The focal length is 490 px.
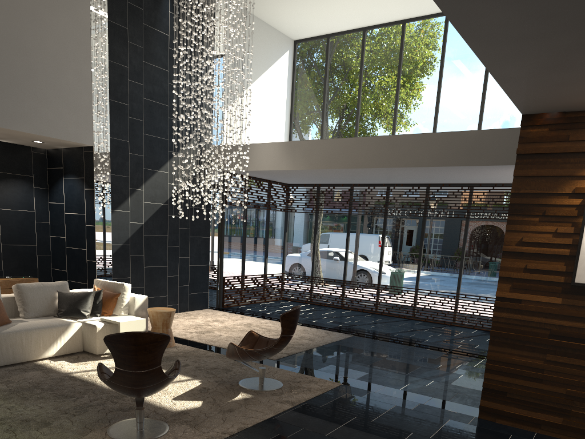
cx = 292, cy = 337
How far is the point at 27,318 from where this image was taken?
6.19 m

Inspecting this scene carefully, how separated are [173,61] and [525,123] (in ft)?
18.9

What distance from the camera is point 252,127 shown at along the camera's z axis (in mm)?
10520

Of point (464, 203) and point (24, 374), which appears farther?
point (464, 203)

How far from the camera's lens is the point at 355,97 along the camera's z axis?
10618mm

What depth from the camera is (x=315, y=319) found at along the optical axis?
388 inches

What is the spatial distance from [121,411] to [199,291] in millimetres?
5800

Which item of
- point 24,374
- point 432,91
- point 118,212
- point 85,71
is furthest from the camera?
point 432,91

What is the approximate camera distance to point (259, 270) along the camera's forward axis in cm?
1155

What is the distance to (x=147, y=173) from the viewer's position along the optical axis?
27.9ft

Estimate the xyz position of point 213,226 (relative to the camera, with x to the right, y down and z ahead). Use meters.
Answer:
(-1.60, -2.28, 10.06)

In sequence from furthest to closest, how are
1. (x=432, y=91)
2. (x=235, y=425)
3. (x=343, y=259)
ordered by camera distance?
(x=343, y=259) → (x=432, y=91) → (x=235, y=425)

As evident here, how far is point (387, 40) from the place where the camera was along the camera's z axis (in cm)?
1006

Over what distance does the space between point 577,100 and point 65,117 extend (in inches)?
260

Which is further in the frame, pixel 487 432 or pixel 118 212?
pixel 118 212

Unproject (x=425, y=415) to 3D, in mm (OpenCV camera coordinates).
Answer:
(1317, 764, 4865)

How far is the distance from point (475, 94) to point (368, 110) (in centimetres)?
222

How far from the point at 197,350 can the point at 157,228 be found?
10.5ft

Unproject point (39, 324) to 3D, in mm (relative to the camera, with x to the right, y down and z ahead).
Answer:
(-3024, -154, 5879)

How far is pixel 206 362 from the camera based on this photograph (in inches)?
246

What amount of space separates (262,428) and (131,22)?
711 centimetres

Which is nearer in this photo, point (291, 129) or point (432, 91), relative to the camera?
point (432, 91)

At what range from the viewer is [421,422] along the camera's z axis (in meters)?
4.66
